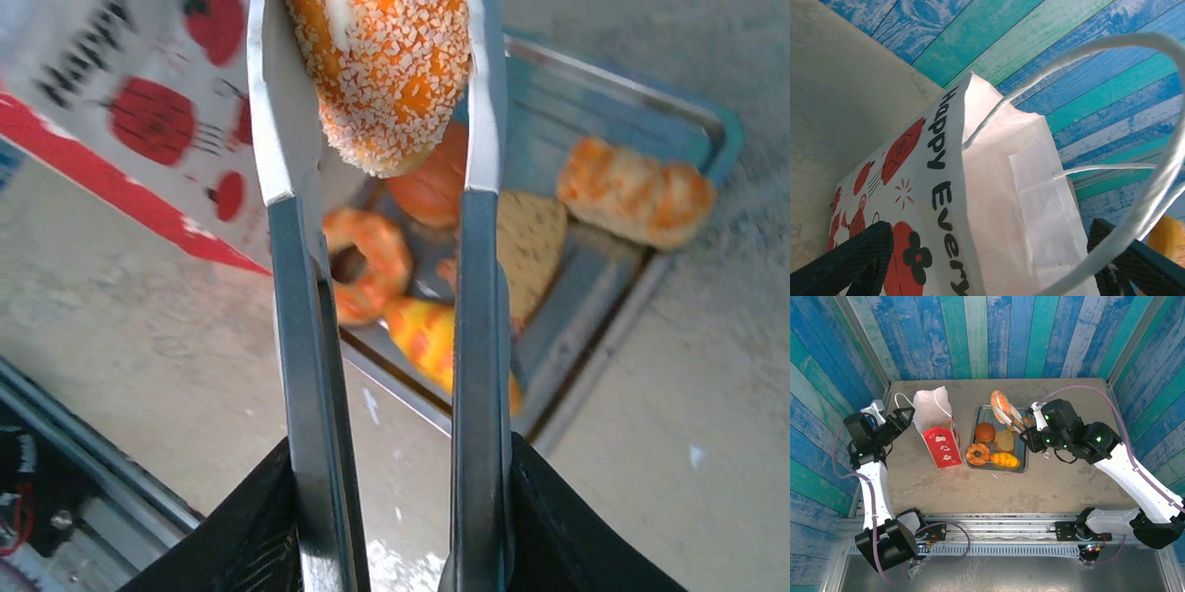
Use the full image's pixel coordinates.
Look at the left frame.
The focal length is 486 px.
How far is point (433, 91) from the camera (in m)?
0.131
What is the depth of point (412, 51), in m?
0.123
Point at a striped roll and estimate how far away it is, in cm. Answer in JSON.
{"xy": [636, 190], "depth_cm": 35.1}
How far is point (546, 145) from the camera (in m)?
0.433
